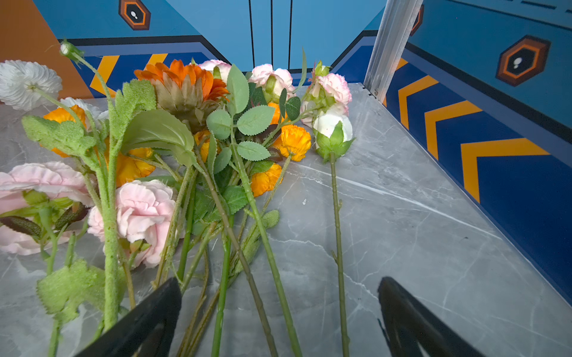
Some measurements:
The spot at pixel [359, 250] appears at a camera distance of 7.3 inches.
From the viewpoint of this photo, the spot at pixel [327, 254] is 7.2 inches away.
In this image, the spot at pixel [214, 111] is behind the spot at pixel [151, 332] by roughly 5.4 inches.
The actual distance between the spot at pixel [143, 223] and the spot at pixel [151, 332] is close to 3.9 inches.
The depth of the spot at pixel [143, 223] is 6.0 inches.
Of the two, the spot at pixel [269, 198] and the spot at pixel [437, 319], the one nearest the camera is the spot at pixel [437, 319].
